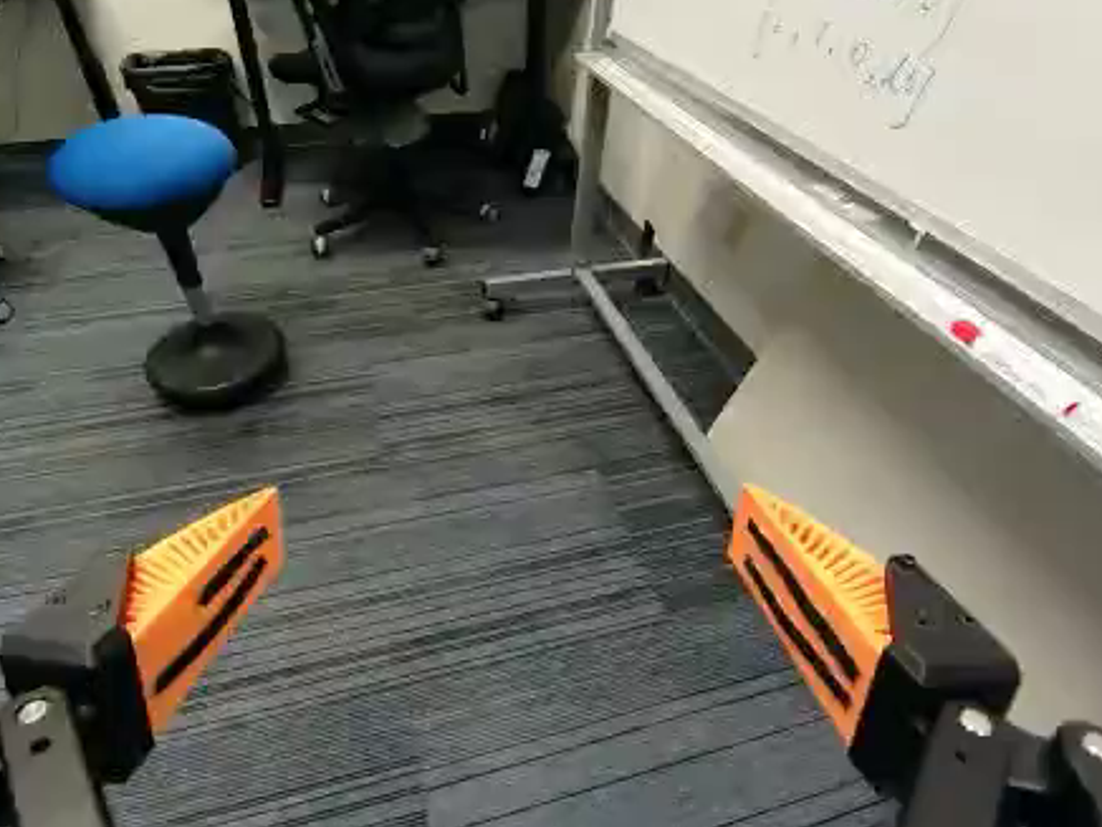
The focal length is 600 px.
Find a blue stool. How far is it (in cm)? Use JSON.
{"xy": [147, 175], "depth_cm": 105.4}
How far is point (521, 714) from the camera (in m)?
0.92
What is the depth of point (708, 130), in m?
0.96
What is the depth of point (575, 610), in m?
1.05
